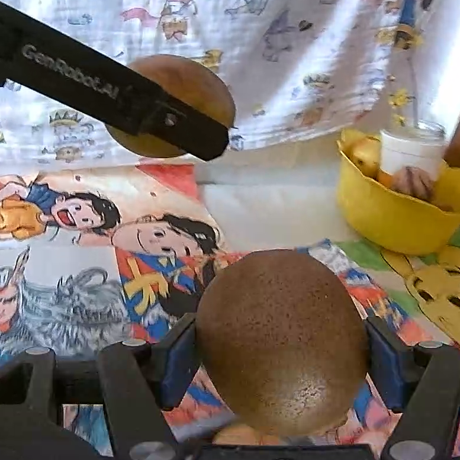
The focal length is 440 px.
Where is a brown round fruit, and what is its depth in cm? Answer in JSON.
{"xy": [281, 340], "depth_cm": 11.3}
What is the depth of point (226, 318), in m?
0.121
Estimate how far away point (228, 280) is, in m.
0.130
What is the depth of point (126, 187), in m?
0.504
